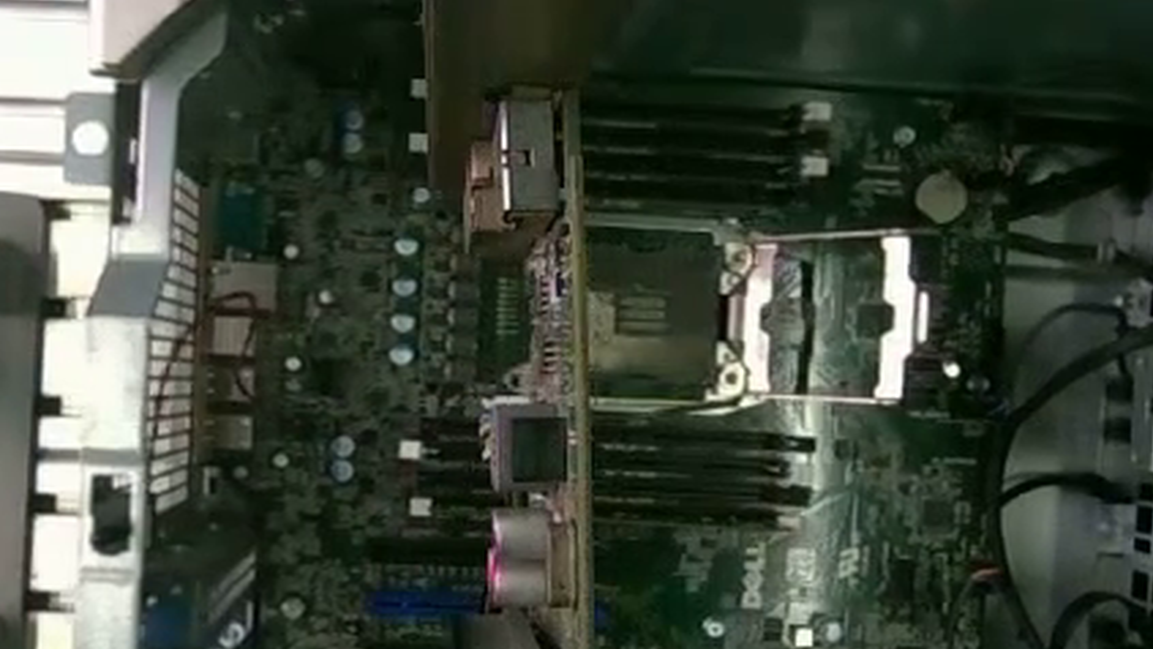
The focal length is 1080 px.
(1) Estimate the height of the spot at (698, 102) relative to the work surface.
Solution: around 17 mm
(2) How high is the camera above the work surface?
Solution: around 433 mm
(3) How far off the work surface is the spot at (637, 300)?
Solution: around 16 mm
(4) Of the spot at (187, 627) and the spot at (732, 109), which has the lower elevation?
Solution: the spot at (732, 109)
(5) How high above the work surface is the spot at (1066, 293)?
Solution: around 0 mm
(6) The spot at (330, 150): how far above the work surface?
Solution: around 17 mm
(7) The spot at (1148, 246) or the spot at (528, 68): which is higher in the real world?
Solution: the spot at (528, 68)
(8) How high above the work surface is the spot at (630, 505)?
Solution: around 15 mm
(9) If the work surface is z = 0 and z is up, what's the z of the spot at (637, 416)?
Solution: around 15 mm
